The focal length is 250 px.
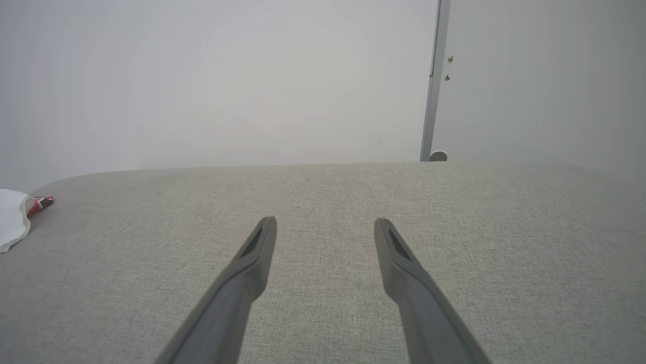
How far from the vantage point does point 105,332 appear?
0.195 m

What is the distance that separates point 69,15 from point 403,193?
81.5 centimetres

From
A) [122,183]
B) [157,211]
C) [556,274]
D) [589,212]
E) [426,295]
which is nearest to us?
[426,295]

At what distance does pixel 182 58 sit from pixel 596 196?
75.9 centimetres

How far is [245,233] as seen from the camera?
27.3 centimetres

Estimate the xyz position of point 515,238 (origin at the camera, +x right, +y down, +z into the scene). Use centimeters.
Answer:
(18.3, 5.5, 23.4)

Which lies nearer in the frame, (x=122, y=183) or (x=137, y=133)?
(x=122, y=183)

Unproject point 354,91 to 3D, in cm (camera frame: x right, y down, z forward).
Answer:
(7.3, -20.0, 56.3)

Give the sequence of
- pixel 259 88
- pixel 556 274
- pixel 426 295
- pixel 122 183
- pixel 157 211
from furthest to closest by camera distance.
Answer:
pixel 259 88, pixel 122 183, pixel 157 211, pixel 556 274, pixel 426 295

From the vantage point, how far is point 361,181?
0.348 metres

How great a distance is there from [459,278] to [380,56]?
467 mm

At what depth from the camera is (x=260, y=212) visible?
0.999ft

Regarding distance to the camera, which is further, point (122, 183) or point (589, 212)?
point (122, 183)

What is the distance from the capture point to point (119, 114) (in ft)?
2.114

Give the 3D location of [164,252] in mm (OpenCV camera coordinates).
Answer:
(-167, 76, 263)

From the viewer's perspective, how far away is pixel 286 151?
2.147 ft

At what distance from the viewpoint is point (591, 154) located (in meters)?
0.626

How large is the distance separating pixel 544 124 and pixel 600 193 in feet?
1.396

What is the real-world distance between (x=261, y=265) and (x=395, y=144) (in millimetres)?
574

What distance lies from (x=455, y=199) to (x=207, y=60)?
57.6cm

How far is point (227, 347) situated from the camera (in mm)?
66

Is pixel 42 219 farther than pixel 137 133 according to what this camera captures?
No

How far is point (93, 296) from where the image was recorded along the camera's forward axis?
22.5 cm
